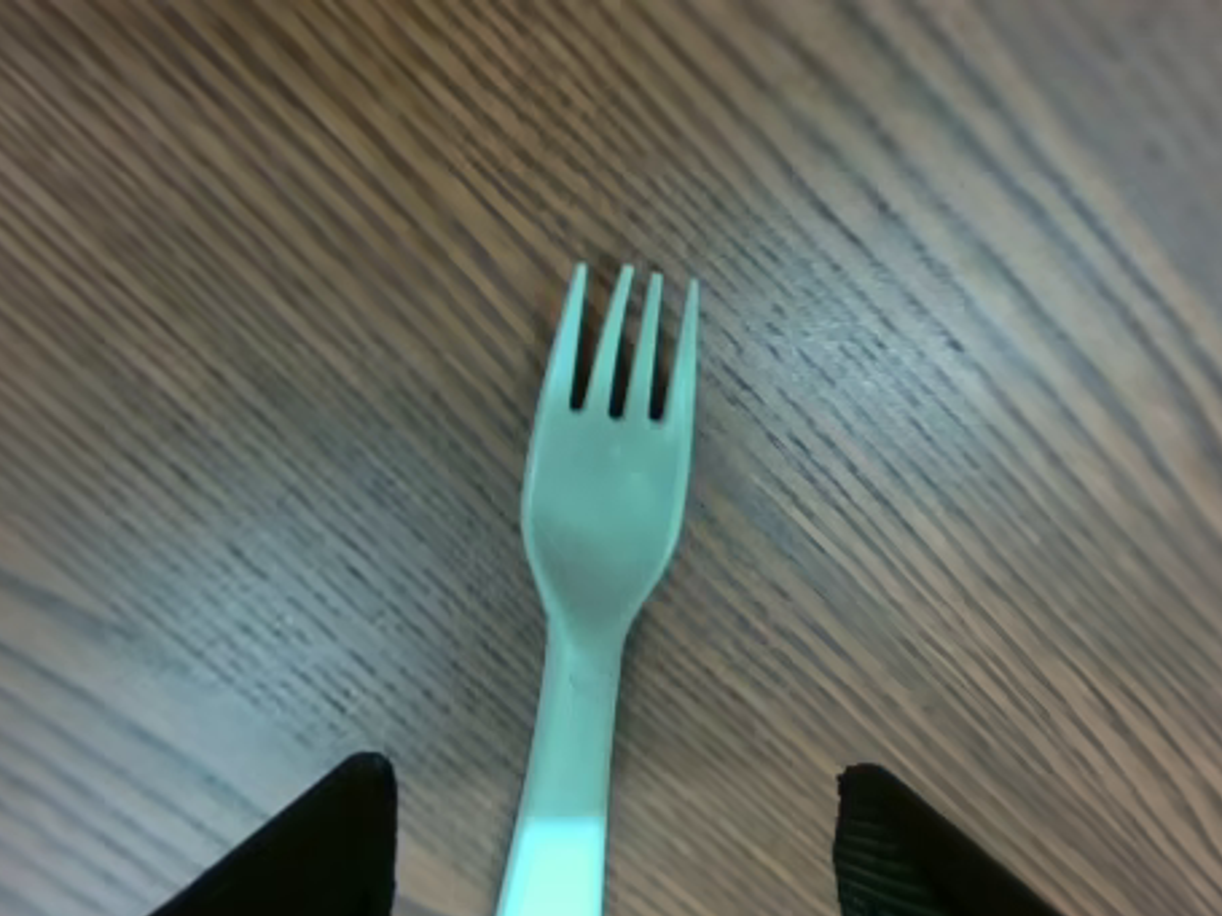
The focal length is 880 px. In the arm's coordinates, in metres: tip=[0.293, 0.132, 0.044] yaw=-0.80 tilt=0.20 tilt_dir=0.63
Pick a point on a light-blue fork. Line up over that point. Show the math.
Light-blue fork: at (611, 460)
Where the gripper would land: (608, 621)
Offset right in the image ≈ 0.000 m
Offset up in the image ≈ 0.026 m
Image right, in the arm's axes = (cos(yaw), sin(yaw)) = (cos(-0.80), sin(-0.80)) = (0.697, -0.717)
Image up, in the arm's axes = (-sin(yaw), cos(yaw)) = (0.717, 0.697)
Move = offset right × image right + offset up × image up = 0.000 × (0.697, -0.717) + 0.026 × (0.717, 0.697) = (0.019, 0.018) m
Goal = tip + move = (0.293, 0.132) + (0.019, 0.018) = (0.312, 0.150) m
Length of the move = √(0.019² + 0.018²) = 0.026 m
Lined up to begin with (within 0.02 m)? 0.026 ≥ 0.02, so no
